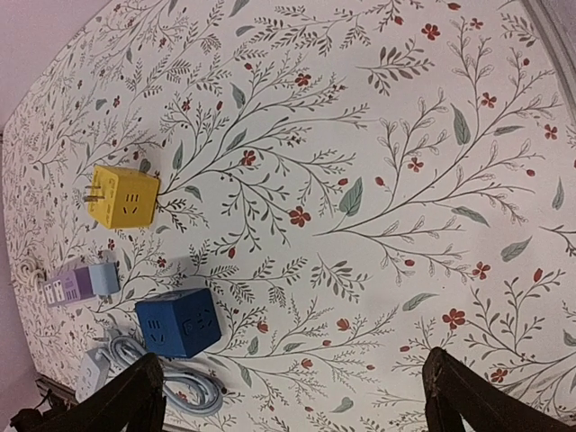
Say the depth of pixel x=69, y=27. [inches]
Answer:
Around 16.1 in.
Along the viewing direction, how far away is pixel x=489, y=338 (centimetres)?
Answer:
Around 21.0 cm.
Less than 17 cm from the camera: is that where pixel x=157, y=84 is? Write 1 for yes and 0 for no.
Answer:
0
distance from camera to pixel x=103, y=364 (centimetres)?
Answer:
Around 38.9 cm.
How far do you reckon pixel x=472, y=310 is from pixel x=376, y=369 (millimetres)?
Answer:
Around 100 mm.
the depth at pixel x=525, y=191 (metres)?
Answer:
Around 0.198 m.
